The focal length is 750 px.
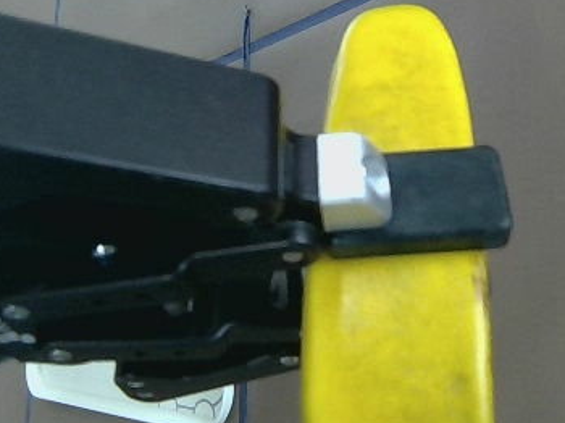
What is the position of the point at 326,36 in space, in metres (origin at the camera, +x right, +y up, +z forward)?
(0.033, 0.134, 0.560)

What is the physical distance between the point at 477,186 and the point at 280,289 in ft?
0.182

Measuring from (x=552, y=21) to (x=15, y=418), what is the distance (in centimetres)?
76.8

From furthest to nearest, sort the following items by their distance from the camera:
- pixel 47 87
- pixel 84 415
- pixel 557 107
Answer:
pixel 84 415 → pixel 557 107 → pixel 47 87

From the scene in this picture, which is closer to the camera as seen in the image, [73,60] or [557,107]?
[73,60]

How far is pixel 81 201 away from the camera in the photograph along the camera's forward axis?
0.145 meters

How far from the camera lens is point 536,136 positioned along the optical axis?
411 mm

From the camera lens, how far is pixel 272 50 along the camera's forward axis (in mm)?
612

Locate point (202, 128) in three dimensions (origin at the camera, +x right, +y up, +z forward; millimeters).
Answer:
(-15, 16, 143)

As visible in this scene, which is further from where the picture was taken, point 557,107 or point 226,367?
point 557,107

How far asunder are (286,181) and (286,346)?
6.1 centimetres

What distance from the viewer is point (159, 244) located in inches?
6.17

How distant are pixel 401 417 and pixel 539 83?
310 mm

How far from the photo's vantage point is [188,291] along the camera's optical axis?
167mm

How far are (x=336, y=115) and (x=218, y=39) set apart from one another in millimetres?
517

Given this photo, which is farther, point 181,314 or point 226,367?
point 226,367

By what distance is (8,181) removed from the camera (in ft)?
0.449

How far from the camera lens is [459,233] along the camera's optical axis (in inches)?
6.04

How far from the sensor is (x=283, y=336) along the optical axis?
0.619 feet

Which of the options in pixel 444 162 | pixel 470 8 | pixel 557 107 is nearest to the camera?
pixel 444 162

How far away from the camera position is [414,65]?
0.184 m

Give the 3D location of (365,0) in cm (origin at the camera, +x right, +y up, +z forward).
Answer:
(6.0, 15.3, 53.0)

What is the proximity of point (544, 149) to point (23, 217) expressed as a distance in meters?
0.325
